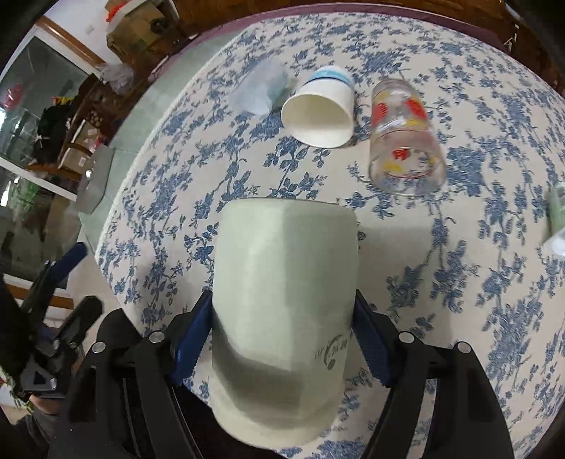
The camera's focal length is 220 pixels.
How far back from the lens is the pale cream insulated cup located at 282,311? Approximately 3.2 in.
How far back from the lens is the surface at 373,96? Approximately 6.5 in.
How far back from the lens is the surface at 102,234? Approximately 14.4 in.
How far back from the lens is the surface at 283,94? Approximately 10.2 in.
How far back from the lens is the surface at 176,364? Approximately 2.5 in.
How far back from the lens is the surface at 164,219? Approximately 10.9 in.
